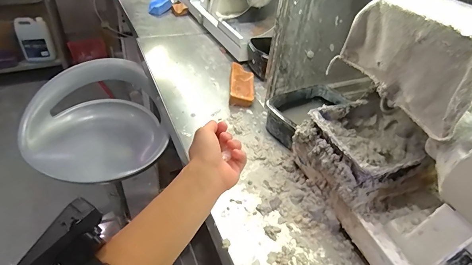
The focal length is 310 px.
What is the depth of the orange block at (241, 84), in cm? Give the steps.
Edges: (239, 64), (238, 106)
True size ~ 10.8 cm
Apparent size = sqrt((239 - 238)**2 + (106 - 64)**2) = 42 px
Depth = focal length * true size / apparent size = 310 * 10.8 / 42 = 79.7 cm
